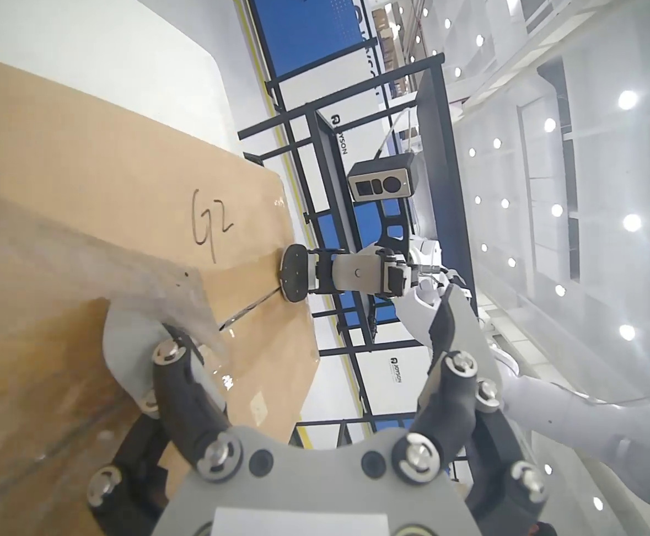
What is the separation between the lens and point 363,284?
0.269 meters

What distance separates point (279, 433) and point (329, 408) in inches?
103.42

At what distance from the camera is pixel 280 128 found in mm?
2802

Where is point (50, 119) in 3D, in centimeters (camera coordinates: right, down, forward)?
(-10.3, -5.6, 9.0)

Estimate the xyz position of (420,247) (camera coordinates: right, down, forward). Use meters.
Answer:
(0.140, -0.030, 0.388)

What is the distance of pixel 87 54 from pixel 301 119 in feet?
9.363

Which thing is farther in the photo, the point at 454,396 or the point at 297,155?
the point at 297,155

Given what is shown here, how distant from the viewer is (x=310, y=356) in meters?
0.298

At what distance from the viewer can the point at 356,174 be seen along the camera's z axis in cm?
27.6

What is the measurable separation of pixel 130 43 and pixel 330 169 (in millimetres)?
595

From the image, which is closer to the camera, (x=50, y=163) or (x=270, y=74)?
(x=50, y=163)

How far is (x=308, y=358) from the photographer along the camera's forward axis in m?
0.294

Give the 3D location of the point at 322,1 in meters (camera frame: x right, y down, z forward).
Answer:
(-0.024, -2.536, 2.443)

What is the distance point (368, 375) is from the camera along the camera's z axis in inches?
138.72

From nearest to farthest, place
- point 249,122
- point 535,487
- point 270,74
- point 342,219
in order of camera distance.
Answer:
point 535,487
point 342,219
point 249,122
point 270,74

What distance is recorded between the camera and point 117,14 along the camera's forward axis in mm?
306

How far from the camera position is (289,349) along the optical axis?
10.09 inches

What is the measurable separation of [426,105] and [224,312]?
859mm

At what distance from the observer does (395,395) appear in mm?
3557

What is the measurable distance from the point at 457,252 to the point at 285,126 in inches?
103.95

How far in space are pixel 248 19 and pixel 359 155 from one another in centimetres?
177.3

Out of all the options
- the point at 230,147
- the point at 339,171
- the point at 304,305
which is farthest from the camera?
the point at 339,171

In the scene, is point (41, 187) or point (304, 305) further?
point (304, 305)
